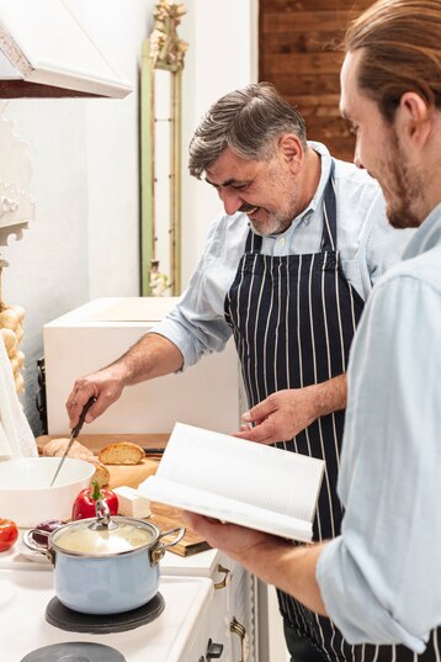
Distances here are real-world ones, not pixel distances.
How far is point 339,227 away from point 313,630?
34.4 inches

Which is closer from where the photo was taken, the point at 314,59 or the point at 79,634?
the point at 79,634

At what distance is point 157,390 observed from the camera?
9.02 feet

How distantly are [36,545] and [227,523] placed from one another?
0.68 m

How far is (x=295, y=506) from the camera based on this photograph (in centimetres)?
131

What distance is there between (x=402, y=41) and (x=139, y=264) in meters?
3.02

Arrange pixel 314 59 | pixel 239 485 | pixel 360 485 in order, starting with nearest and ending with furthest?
pixel 360 485 < pixel 239 485 < pixel 314 59

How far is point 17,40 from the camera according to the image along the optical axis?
153 centimetres

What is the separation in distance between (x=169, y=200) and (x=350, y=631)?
131 inches

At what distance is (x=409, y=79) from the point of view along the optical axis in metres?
1.05

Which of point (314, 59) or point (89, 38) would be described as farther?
point (314, 59)

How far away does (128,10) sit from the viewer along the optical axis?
3.71 meters

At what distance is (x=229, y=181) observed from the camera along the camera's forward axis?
7.43ft

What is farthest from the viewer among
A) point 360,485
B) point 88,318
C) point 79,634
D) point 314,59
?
point 314,59

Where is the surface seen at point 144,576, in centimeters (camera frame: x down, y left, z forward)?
(39, 12, 164)

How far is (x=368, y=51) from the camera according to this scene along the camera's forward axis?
3.55ft

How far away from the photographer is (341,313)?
221 centimetres

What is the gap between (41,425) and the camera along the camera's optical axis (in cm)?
290

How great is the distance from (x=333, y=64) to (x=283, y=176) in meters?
3.79

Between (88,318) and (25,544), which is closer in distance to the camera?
(25,544)

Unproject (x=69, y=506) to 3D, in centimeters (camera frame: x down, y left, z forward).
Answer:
(34, 29, 203)

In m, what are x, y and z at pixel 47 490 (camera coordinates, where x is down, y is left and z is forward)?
(0.31, 0.33, 2.00)

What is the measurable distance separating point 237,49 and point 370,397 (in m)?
3.95
